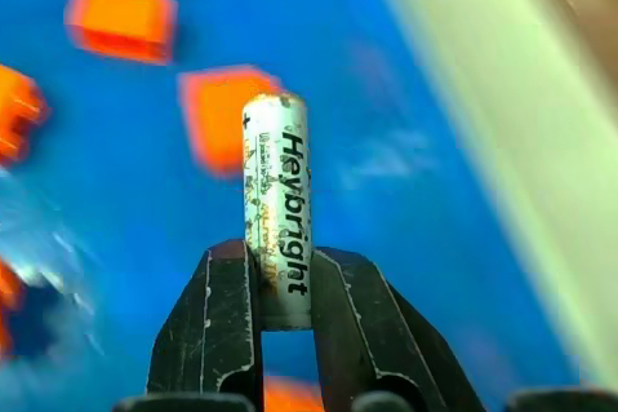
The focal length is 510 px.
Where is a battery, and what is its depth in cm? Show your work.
Pixel: (276, 134)
Endpoints: (274, 95), (281, 330)
Apparent span = sqrt((281 - 274)**2 + (330 - 95)**2) = 235 px
Actual span ~ 4.9 cm
Depth = focal length * actual span / apparent span = 510 * 4.9 / 235 = 10.6 cm
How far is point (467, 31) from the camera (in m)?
0.21
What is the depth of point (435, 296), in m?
0.17
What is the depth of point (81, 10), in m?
0.17
